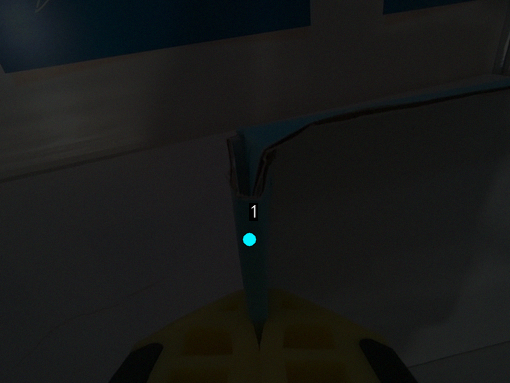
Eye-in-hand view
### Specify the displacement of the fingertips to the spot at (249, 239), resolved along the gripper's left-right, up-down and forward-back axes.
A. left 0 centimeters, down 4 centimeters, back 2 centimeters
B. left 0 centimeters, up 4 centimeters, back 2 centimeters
B

